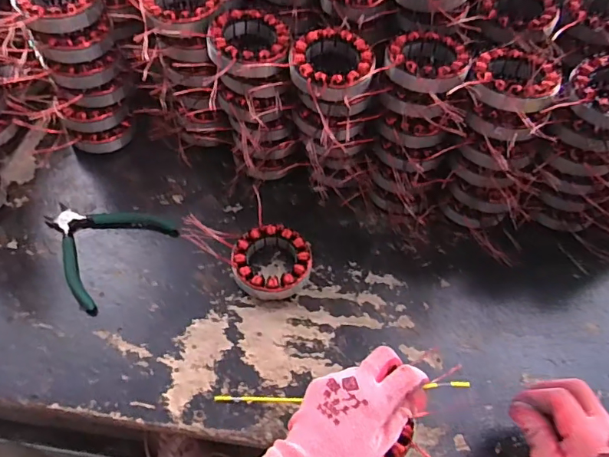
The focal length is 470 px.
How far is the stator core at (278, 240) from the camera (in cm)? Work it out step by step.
Opposite edges: (230, 262), (313, 262)
Physical size ≈ 9.3 cm
Apparent size = 313 − 230 = 83 px
Distance from the camera = focal length × physical size ÷ apparent size = 470 × 9.3 ÷ 83 = 52.7 cm
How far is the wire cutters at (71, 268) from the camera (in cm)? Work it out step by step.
Opposite edges: (82, 309), (172, 223)
Physical size ≈ 14.5 cm
Apparent size = √((172 − 82)² + (309 − 223)²) = 124 px
Distance from the camera = focal length × physical size ÷ apparent size = 470 × 14.5 ÷ 124 = 55.0 cm
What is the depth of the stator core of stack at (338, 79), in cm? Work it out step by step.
Opposite edges: (289, 62), (375, 62)
Physical size ≈ 9.0 cm
Apparent size = 375 − 289 = 86 px
Distance from the camera = focal length × physical size ÷ apparent size = 470 × 9.0 ÷ 86 = 49.2 cm
